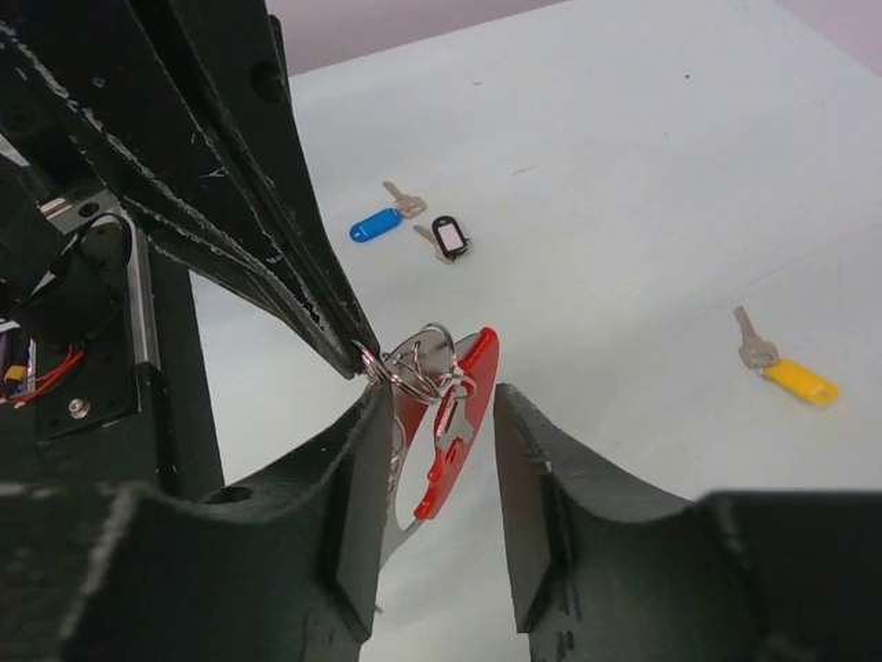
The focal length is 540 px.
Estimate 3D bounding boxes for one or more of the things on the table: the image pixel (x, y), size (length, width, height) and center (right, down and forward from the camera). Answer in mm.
1. key with yellow tag: [755, 352], [88, 28, 16], [234, 19, 374] mm

